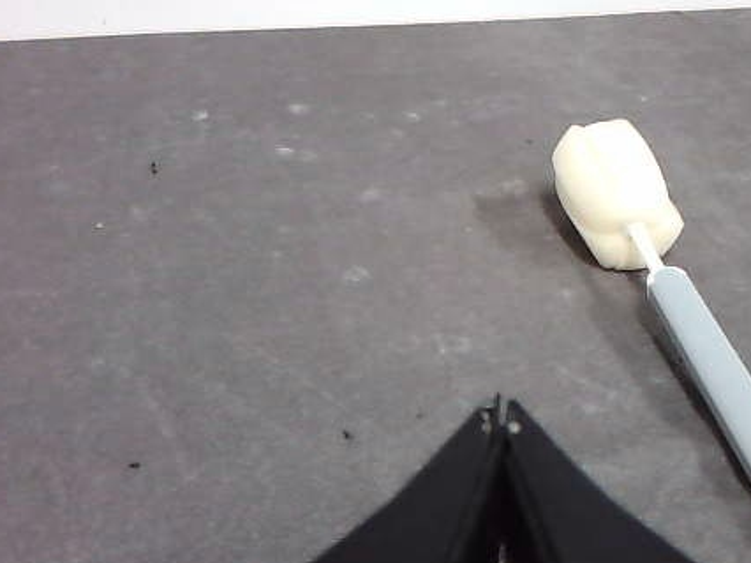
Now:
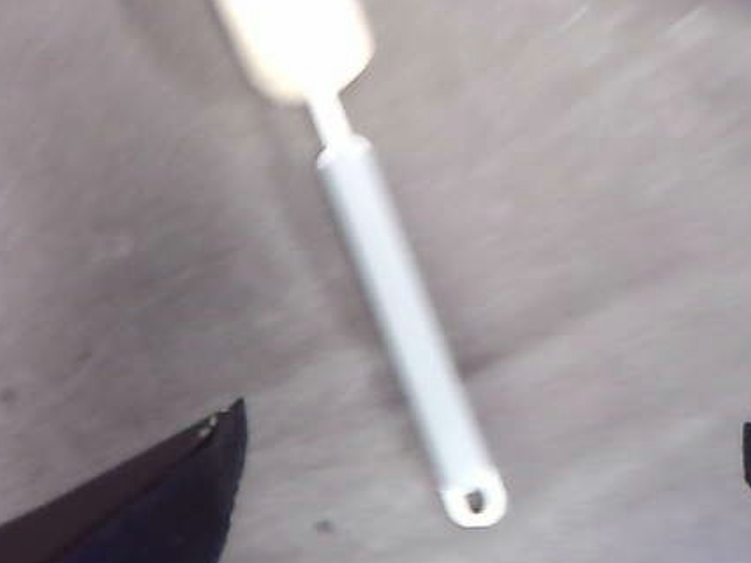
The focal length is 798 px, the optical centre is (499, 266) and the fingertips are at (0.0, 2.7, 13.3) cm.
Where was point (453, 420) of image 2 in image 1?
out of view
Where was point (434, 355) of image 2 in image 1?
out of view
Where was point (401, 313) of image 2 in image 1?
[734, 399]
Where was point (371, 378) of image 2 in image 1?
[702, 467]
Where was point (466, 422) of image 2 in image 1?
out of view
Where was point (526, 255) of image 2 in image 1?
out of view
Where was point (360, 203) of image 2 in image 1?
[682, 308]
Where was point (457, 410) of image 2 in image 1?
out of view
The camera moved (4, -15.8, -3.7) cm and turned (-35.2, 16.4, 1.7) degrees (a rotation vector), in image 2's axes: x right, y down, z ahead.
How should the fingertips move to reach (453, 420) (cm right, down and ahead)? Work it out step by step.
Same point in image 1: out of view, so can't triangulate
Estimated depth ≈ 31.6 cm
Right of the camera = (x − centre x) × depth ÷ focal length = (453 − 499) × 31.6 ÷ 798 = -1.8 cm
Down from the camera = (y − centre y) × depth ÷ focal length = (420 − 266) × 31.6 ÷ 798 = 6.1 cm
Offset = (right, down, depth) − fingertips = (-1.8, 6.1, 31.6) − (0.0, 2.7, 13.3) = (-1.8, 3.4, 18.3) cm
Between the fingers? no
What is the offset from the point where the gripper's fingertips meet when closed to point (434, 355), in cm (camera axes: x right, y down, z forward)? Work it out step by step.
Same point in image 1: out of view, so can't triangulate
Estimated depth ≈ 32.3 cm
Right of the camera = (x − centre x) × depth ÷ focal length = (434 − 499) × 32.3 ÷ 798 = -2.6 cm
Down from the camera = (y − centre y) × depth ÷ focal length = (355 − 266) × 32.3 ÷ 798 = 3.6 cm
Offset = (right, down, depth) − fingertips = (-2.6, 3.6, 32.3) − (0.0, 2.7, 13.3) = (-2.6, 0.9, 19.0) cm
Between the fingers? no
